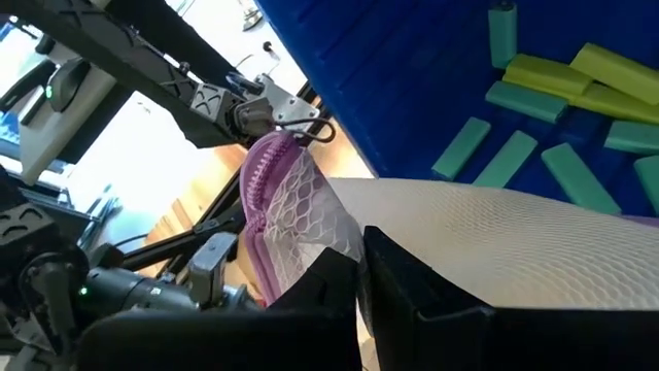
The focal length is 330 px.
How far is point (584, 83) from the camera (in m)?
0.309
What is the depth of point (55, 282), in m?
0.243
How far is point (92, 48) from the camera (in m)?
0.306
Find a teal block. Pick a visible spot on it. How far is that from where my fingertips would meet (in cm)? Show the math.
Where the fingertips would meet: at (362, 243), depth ≈ 10.9 cm
Teal block: at (584, 190), depth ≈ 28.5 cm
Ahead = object depth − fingertip depth = 28.5 − 10.9 = 17.6 cm
Right of the fingertips ≈ 21.0 cm
Down from the fingertips ≈ -1.5 cm
Straight-line distance = √(ahead² + right² + down²) = √(17.6² + 21.0² + (-1.5)²) = 27.4 cm
